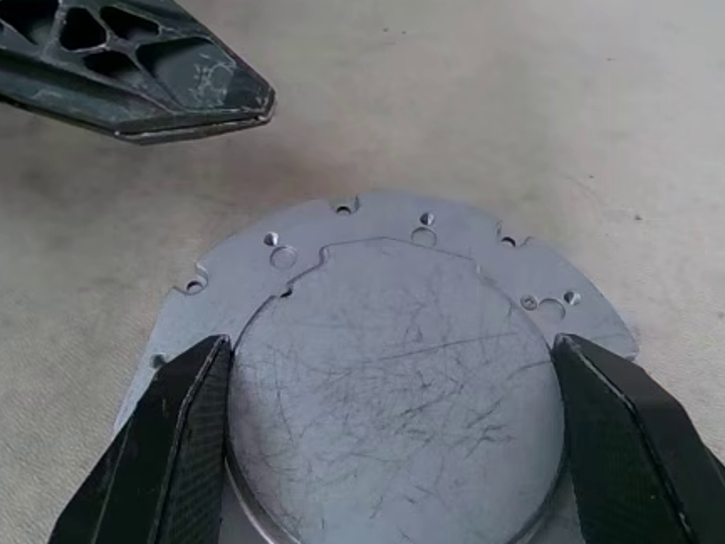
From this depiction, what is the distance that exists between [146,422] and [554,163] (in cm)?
14.4

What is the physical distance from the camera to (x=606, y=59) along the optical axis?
21.4 cm

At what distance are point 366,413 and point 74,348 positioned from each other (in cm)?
9.0

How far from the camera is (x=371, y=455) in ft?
0.319

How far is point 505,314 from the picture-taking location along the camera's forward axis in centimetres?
11.2

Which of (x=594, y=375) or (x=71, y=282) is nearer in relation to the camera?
(x=594, y=375)

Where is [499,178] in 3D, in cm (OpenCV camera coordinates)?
(3.7, -2.6, 18.4)

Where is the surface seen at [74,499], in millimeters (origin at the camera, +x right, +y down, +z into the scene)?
(-31, 24, 69)

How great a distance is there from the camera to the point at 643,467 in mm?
77

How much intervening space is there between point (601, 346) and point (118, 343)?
11.0cm

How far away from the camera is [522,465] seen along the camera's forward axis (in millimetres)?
98

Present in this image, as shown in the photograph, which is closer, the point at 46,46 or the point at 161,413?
the point at 161,413

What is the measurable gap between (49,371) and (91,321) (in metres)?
0.015

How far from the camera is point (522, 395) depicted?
0.341 feet

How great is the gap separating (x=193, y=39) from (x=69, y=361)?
3.33 inches

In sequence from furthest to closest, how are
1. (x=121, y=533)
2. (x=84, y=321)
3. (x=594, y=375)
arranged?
(x=84, y=321), (x=594, y=375), (x=121, y=533)

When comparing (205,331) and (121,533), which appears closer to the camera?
(121,533)

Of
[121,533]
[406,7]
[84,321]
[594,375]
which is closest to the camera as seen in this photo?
[121,533]

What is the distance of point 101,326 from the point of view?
16.0 cm

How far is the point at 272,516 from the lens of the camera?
3.62 inches

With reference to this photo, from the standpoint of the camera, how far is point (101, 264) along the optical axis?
0.168 metres

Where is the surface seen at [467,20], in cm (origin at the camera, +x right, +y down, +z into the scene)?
(3.5, -8.3, 22.1)

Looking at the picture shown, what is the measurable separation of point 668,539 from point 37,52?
0.119m
